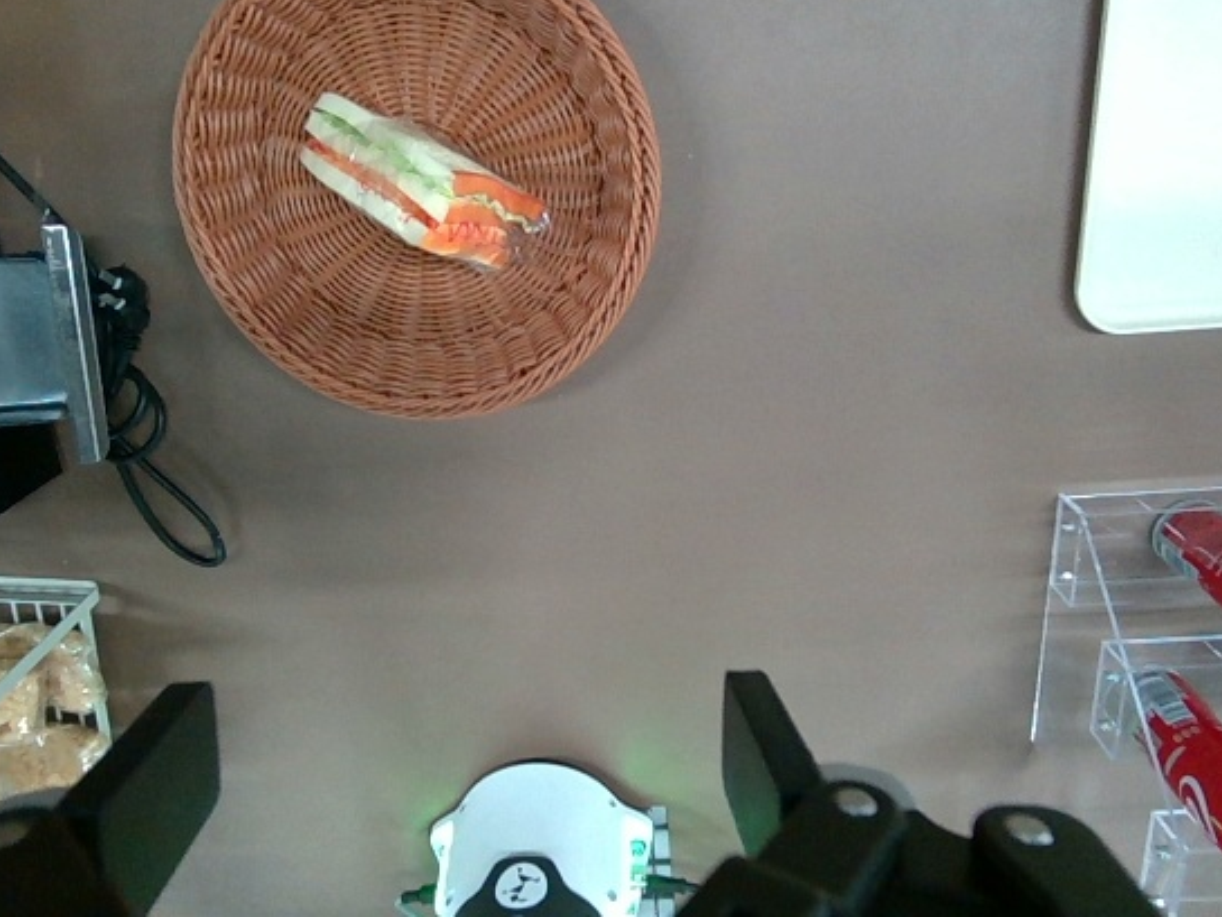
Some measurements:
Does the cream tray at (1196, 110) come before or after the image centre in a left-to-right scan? After.
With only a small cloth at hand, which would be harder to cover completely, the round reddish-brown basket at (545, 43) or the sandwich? The round reddish-brown basket.
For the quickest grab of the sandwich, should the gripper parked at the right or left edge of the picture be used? Left.
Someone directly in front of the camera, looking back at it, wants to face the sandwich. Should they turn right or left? Right.
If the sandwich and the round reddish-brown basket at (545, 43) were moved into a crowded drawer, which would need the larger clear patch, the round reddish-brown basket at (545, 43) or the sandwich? The round reddish-brown basket.
